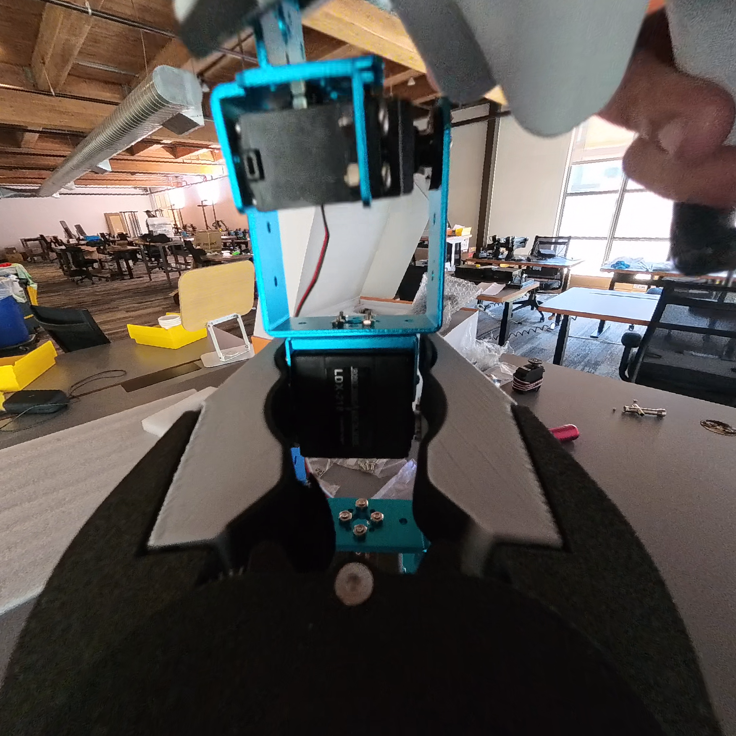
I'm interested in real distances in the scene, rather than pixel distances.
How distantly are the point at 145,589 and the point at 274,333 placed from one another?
0.070 metres

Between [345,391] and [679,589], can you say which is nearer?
[345,391]

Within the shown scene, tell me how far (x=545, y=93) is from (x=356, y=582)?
93mm

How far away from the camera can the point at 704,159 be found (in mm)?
97

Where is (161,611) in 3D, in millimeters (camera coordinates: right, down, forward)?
(-30, 35, 48)

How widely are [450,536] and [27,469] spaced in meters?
0.537

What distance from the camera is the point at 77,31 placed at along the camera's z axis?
329.9cm

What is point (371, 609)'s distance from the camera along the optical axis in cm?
5.0

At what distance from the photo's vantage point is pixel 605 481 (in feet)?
1.203

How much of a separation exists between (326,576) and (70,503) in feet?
1.429

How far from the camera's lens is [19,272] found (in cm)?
413.5

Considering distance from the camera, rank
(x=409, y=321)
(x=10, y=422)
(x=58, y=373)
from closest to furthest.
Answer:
(x=409, y=321) → (x=10, y=422) → (x=58, y=373)

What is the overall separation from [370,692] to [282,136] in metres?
0.097

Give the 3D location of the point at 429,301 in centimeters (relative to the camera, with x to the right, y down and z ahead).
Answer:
(2.2, -2.4, 11.9)

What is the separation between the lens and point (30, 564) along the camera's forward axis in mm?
285

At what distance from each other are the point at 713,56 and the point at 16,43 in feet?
23.355

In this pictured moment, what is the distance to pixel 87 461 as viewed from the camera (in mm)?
406

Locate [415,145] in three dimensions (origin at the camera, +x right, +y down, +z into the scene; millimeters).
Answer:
(12, -58, 88)

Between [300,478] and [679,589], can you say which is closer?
[300,478]

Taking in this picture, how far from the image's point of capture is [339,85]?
70 mm

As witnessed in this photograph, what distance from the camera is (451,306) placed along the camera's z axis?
64.7 cm

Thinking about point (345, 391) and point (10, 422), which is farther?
point (10, 422)

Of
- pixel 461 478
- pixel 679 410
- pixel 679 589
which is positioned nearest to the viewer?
pixel 461 478
